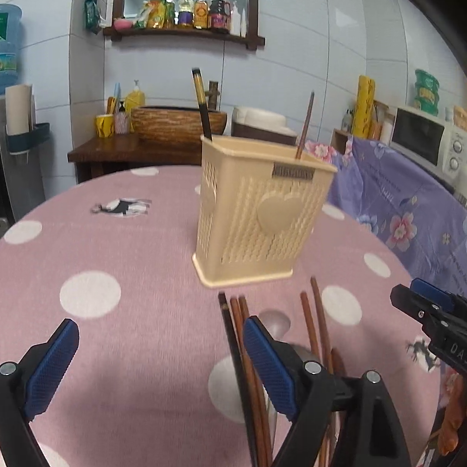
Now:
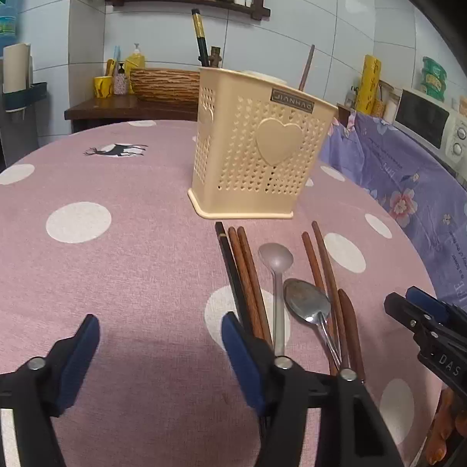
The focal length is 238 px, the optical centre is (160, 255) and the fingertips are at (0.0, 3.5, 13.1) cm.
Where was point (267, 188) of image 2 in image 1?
[267, 256]
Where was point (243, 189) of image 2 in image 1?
[245, 260]
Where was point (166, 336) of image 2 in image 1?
[174, 406]
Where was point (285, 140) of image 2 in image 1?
[285, 212]
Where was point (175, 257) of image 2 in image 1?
[181, 331]
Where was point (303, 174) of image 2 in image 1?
[302, 238]
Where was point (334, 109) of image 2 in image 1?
[333, 173]
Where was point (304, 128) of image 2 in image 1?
[303, 197]
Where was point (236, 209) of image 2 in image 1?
[238, 276]
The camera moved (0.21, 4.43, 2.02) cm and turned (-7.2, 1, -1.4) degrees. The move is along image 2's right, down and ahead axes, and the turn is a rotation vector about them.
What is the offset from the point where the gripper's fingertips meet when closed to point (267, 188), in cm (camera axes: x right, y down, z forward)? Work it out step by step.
In image 1: (267, 256)
Lens distortion: too large to triangulate
Depth by eye: about 23.2 cm
Right of the camera: about 11.6 cm
Down from the camera: about -7.2 cm
From the fingertips = (right, down, depth) - fingertips = (11.6, -7.2, 23.2) - (0.0, 3.5, 13.1) = (11.6, -10.7, 10.1) cm
Would closing now pinch that exact spot? no
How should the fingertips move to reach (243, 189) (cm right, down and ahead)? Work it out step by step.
In image 1: (245, 260)
Lens distortion: too large to triangulate
Depth by eye: about 23.1 cm
Right of the camera: about 8.7 cm
Down from the camera: about -6.9 cm
From the fingertips = (right, down, depth) - fingertips = (8.7, -6.9, 23.1) - (0.0, 3.5, 13.1) = (8.7, -10.4, 10.0) cm
Would closing now pinch that exact spot? no
